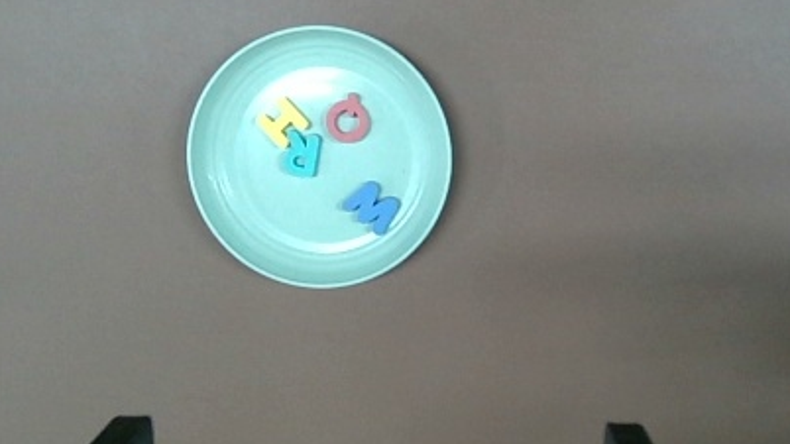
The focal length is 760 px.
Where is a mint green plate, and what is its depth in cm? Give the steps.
Location: (285, 222)
Endpoints: (187, 157), (451, 157)
Apparent size = 451 - 187 = 264 px
True size ≈ 20.0 cm
Distance from the camera = focal length * true size / apparent size = 760 * 20.0 / 264 = 57.6 cm
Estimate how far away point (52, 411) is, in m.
0.630
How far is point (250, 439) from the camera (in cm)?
63.5
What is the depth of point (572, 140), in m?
0.604
